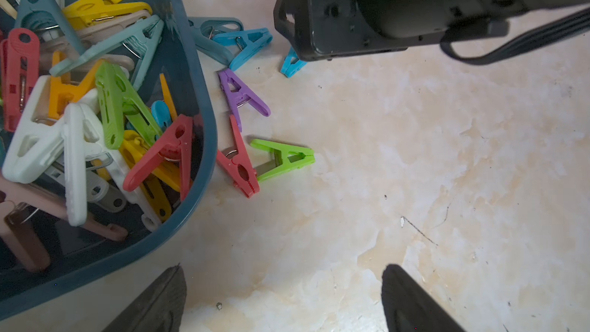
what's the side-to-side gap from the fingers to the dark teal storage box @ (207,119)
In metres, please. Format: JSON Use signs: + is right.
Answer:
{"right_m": -0.033}
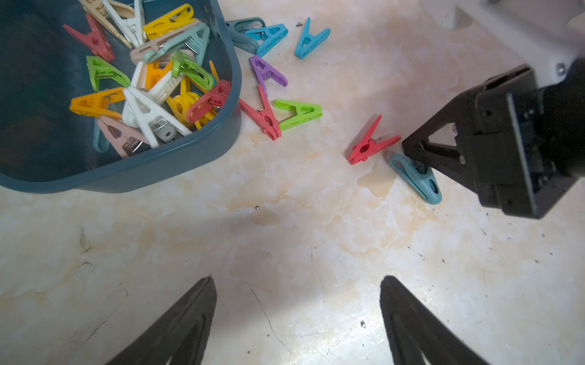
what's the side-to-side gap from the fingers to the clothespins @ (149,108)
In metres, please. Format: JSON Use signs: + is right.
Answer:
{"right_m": -0.112}
